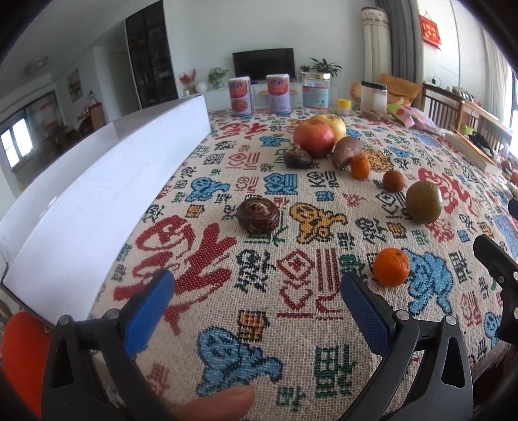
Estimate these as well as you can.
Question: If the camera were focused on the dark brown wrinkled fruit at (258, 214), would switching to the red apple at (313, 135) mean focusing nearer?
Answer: no

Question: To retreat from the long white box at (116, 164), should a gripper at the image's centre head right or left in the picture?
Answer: right

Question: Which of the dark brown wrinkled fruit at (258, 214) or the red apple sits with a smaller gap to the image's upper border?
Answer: the red apple

